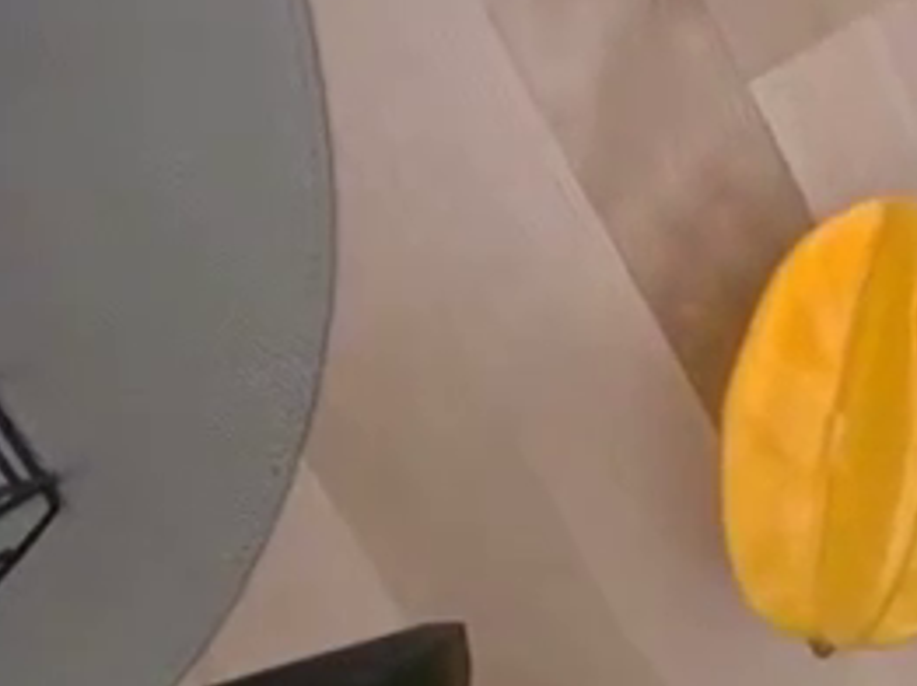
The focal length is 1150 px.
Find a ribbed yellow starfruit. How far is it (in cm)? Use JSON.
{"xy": [883, 425], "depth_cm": 23.6}
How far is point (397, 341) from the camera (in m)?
0.281
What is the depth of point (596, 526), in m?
0.293
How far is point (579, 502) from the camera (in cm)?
29.2
